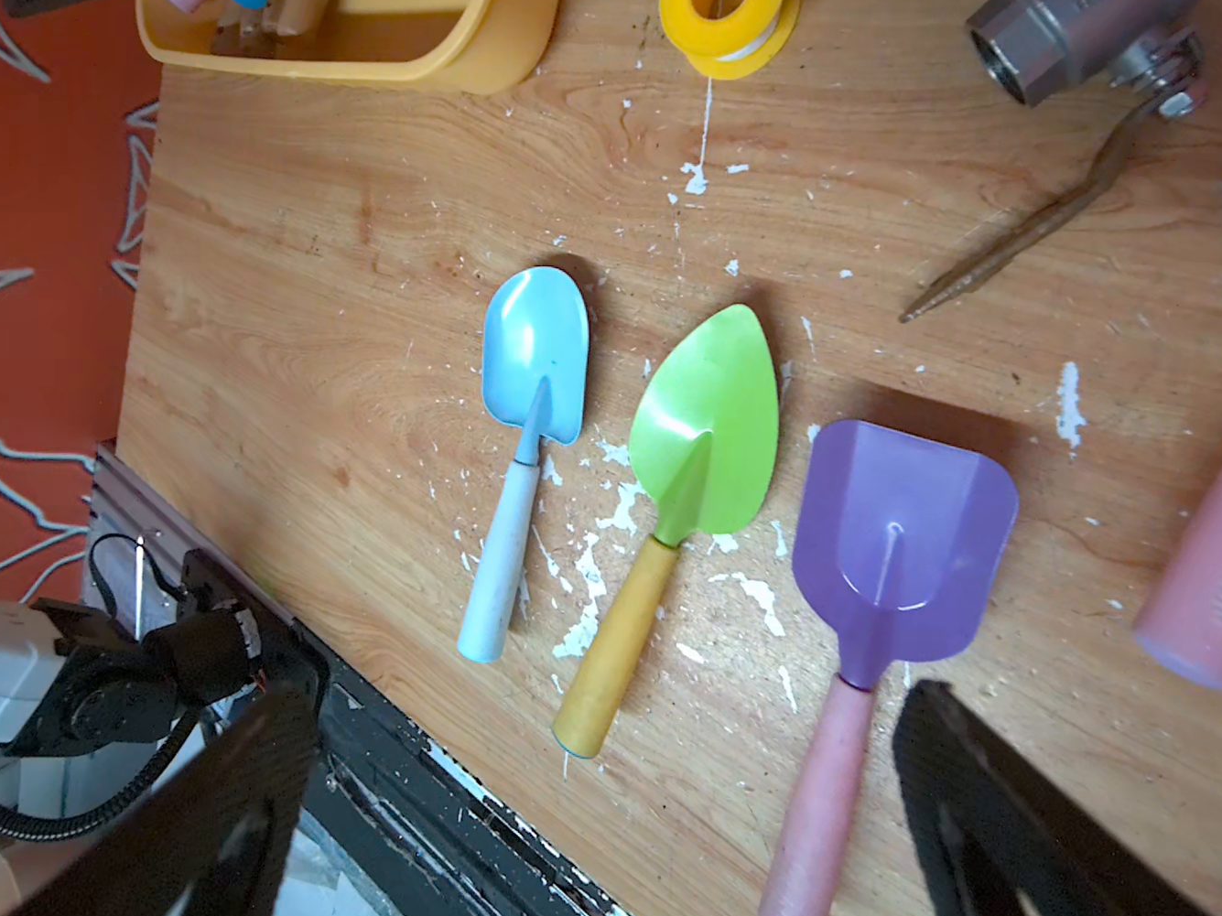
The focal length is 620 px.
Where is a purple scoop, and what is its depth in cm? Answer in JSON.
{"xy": [908, 504], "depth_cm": 24.0}
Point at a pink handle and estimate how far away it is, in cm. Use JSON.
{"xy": [1201, 622], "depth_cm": 17.9}
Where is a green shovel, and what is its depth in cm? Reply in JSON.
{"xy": [707, 413], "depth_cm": 29.1}
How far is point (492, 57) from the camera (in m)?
0.305
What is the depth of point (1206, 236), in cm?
20.6
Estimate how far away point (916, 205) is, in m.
0.251
